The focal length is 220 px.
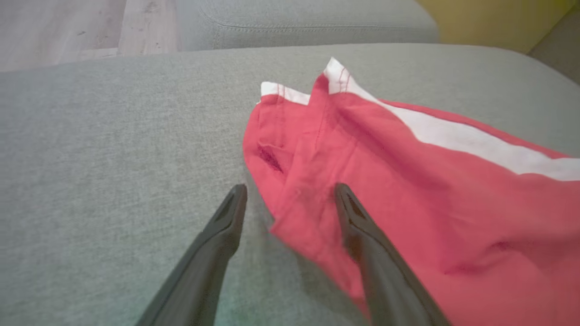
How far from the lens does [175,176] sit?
124 mm

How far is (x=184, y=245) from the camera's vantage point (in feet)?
0.340

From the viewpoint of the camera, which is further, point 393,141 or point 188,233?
point 393,141

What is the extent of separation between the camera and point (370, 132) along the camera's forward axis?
13.6 cm

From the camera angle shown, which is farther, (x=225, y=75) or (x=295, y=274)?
(x=225, y=75)

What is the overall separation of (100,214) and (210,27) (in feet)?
1.181

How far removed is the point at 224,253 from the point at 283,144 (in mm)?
78

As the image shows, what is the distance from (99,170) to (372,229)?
0.144 meters

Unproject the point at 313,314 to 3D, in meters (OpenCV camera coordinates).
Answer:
(0.010, 0.062, 0.095)

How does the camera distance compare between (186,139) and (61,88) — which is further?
(61,88)

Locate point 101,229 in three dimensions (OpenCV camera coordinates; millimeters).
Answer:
(-91, 27, 103)

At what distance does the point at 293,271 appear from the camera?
0.104 m

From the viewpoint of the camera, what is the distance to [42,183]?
112mm

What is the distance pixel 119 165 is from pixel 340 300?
0.451 feet

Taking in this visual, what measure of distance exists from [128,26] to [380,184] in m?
1.263

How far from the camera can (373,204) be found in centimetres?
11.8

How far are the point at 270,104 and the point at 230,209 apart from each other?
93 millimetres

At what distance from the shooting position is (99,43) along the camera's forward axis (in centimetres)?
82.2

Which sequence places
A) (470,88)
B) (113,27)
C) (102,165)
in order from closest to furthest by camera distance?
(102,165)
(470,88)
(113,27)

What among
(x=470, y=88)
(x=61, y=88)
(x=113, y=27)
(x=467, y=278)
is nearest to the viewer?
(x=467, y=278)

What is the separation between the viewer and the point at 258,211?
0.387ft

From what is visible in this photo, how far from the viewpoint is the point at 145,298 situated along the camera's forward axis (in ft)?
0.295

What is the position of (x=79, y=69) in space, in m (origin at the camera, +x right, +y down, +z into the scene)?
(-0.183, -0.090, 0.183)
